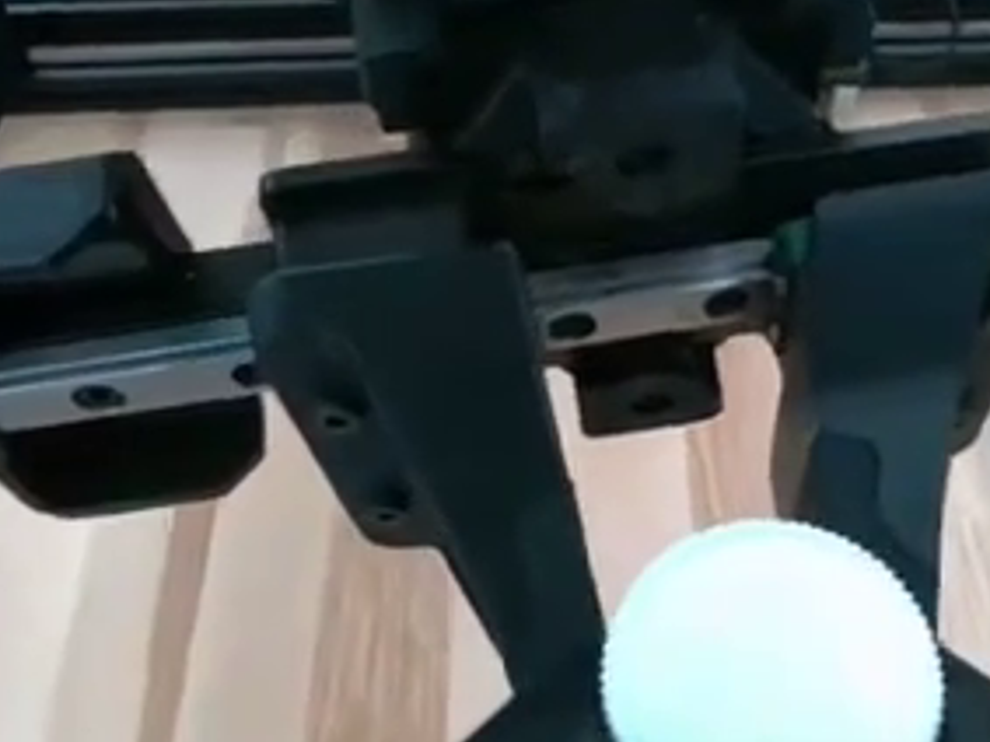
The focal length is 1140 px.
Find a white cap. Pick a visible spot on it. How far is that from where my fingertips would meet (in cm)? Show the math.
Where the fingertips would meet: pixel (745, 690), depth ~ 10.9 cm
White cap: pixel (767, 659), depth ~ 8.6 cm
Forward = object depth - fingertip depth = 8.6 - 10.9 = -2.3 cm
Right of the fingertips ~ 0.0 cm
Down from the fingertips ~ -0.6 cm
Total distance = sqrt(forward**2 + right**2 + down**2) = sqrt((-2.3)**2 + 0.0**2 + (-0.6)**2) = 2.4 cm
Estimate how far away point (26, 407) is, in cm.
14.6
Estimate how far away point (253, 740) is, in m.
0.363
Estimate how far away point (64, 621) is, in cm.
38.3
